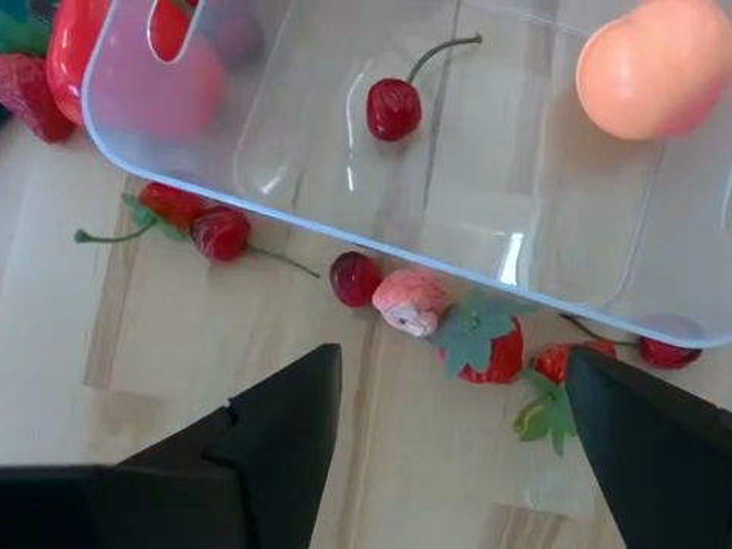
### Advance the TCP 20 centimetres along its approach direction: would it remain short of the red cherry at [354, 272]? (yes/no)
No.

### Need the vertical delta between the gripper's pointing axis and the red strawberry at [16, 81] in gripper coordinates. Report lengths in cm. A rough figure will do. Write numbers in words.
Six centimetres up.

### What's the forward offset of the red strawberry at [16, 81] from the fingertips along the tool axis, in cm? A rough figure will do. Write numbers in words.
Eleven centimetres.

